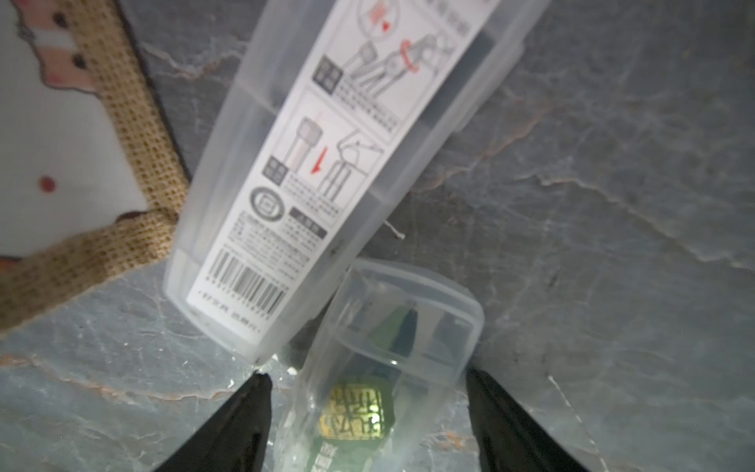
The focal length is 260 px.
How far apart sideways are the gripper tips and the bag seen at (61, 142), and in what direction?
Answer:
left by 8.2 centimetres
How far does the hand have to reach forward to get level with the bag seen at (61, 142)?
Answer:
about 0.9 centimetres
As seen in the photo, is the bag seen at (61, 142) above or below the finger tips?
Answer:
above
